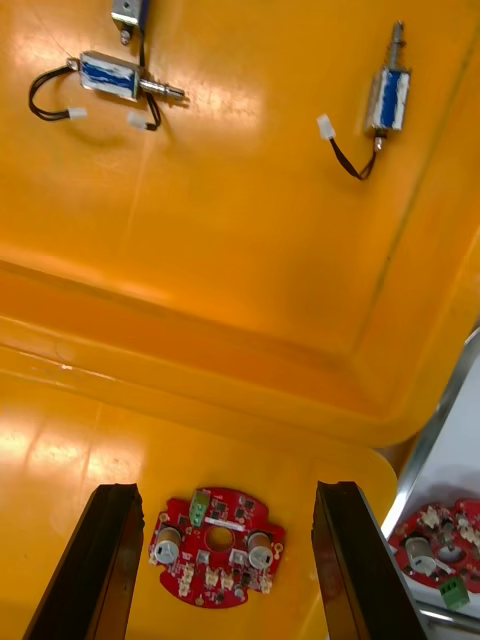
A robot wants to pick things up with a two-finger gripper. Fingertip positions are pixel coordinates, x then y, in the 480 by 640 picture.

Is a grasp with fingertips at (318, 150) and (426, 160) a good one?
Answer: No

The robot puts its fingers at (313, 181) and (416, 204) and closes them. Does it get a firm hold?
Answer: No

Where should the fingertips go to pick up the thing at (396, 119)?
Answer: [[347, 100], [418, 110]]

